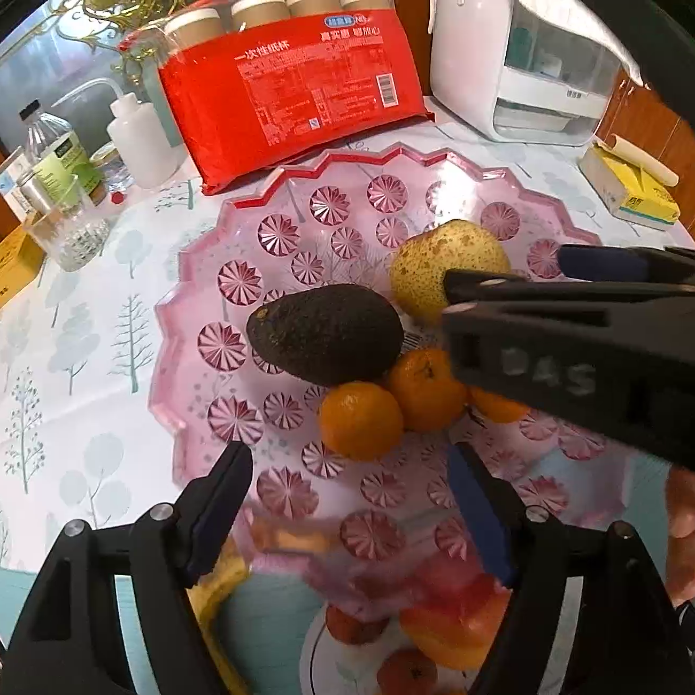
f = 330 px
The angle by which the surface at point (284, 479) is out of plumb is 45 deg.
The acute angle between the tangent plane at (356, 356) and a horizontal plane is 46 deg.
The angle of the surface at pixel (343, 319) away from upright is 69 deg.
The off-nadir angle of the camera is 26 deg.
